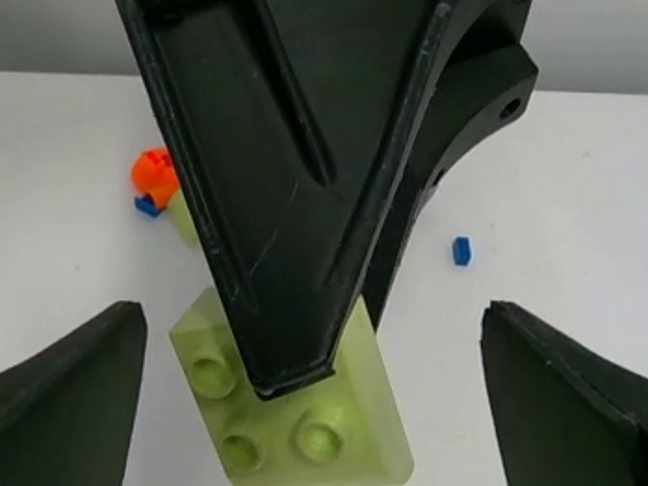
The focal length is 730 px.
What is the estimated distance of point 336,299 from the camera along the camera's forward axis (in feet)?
0.382

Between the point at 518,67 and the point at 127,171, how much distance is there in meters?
0.321

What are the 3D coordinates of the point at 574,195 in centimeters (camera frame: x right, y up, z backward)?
(17.9, 3.4, -52.0)

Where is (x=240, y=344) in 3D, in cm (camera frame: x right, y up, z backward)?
(-1.3, -1.6, -11.4)

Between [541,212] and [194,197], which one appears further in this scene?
[541,212]

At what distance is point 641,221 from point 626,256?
4.0 cm

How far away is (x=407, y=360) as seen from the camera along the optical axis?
413mm

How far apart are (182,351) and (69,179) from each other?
1.173ft

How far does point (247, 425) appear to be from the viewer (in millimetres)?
130

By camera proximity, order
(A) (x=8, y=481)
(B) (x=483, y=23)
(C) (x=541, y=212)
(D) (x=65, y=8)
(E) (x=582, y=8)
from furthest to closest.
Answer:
(E) (x=582, y=8) > (D) (x=65, y=8) > (C) (x=541, y=212) > (B) (x=483, y=23) > (A) (x=8, y=481)

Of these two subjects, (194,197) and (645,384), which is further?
(194,197)

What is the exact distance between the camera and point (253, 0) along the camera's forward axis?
0.427 feet

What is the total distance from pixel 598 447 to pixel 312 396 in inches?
2.03

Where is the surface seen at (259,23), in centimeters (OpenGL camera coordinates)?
(-1.2, 4.0, -13.1)

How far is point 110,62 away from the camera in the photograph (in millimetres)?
625

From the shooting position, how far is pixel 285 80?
12.8cm

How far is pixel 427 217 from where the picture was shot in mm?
485

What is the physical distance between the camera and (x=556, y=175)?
1.740ft

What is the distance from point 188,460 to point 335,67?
27.2 cm

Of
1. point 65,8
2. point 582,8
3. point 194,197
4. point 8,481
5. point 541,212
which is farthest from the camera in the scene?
point 582,8

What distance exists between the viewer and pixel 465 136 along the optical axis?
194mm

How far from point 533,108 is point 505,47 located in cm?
39.3
